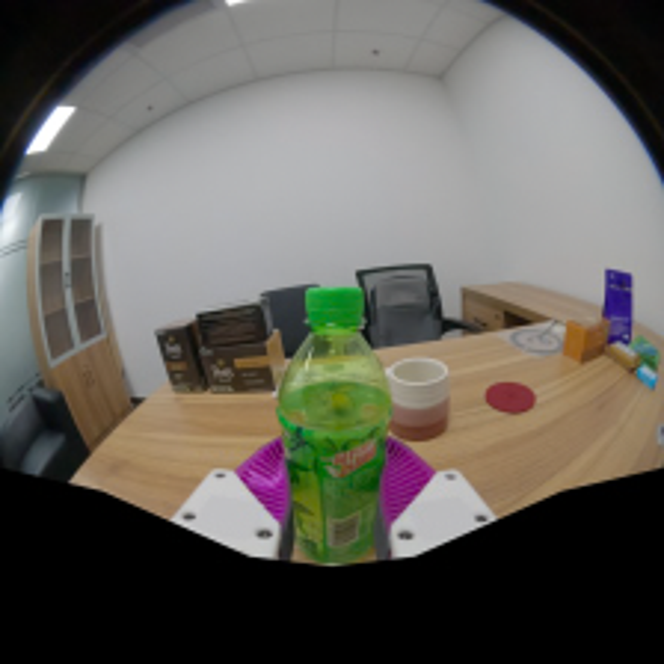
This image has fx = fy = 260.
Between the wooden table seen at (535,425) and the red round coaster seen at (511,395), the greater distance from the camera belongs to the red round coaster.
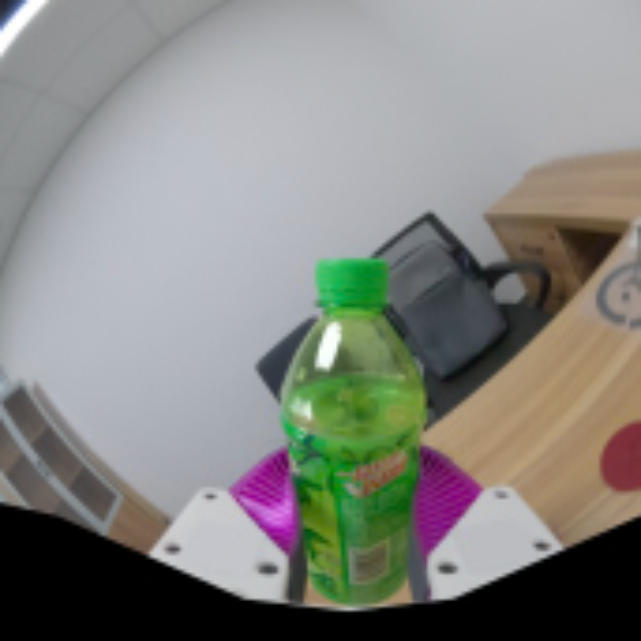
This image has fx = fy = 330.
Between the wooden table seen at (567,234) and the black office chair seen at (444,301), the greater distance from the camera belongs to the black office chair.
